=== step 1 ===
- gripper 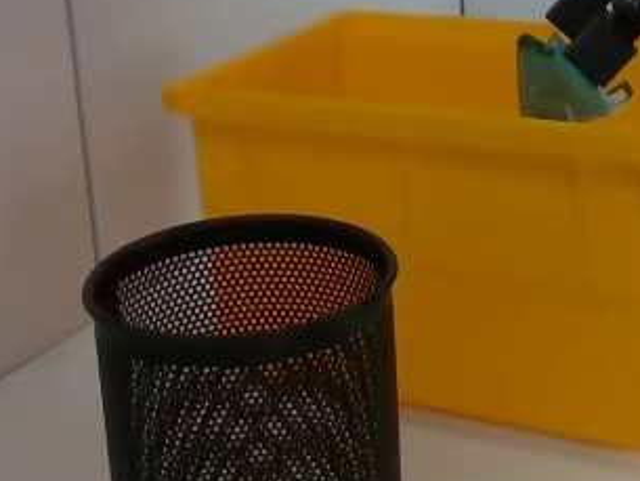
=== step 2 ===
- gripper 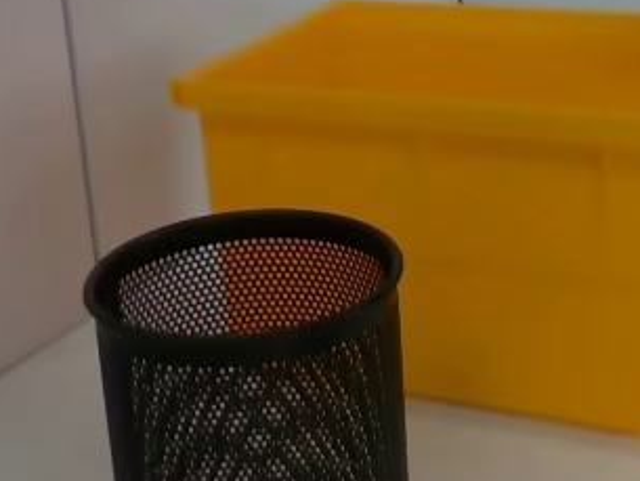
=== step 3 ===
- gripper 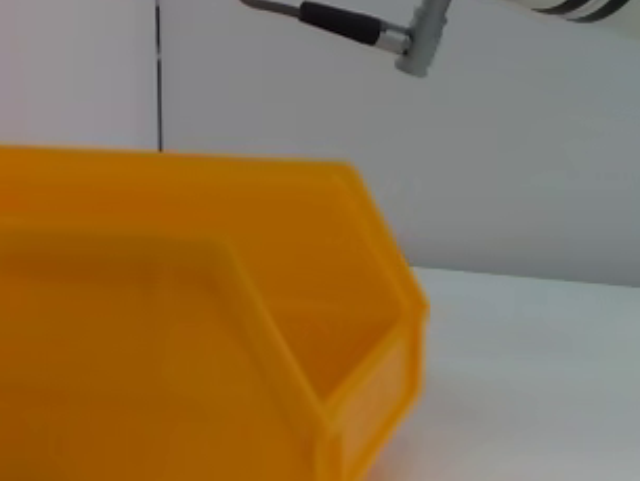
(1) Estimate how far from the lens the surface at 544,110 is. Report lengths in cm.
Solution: 81.8
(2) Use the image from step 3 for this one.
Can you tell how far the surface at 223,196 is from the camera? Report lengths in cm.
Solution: 54.2
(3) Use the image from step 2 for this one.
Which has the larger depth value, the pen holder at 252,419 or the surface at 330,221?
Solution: surface at 330,221
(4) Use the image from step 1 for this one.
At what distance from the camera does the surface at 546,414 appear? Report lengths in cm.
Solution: 45.2
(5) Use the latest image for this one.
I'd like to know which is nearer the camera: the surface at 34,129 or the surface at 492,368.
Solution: surface at 492,368
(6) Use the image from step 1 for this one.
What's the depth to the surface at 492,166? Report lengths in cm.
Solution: 41.6
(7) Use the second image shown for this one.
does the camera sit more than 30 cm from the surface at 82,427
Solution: Yes.
